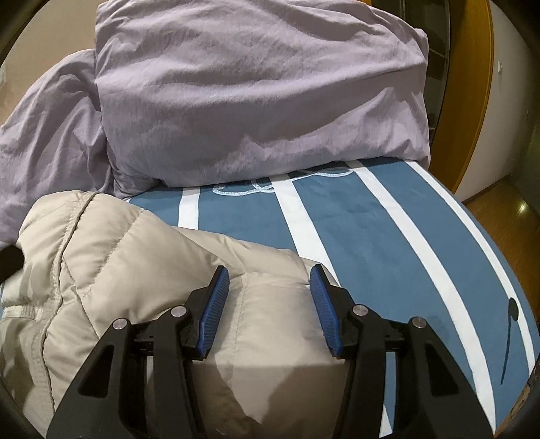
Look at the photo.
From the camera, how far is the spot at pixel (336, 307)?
8 cm.
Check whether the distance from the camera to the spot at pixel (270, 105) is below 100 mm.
No.
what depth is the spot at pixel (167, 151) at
23 cm.
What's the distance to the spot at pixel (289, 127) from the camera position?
25 cm.
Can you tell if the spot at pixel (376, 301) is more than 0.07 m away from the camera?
Yes.
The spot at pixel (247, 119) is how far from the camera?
23 cm.
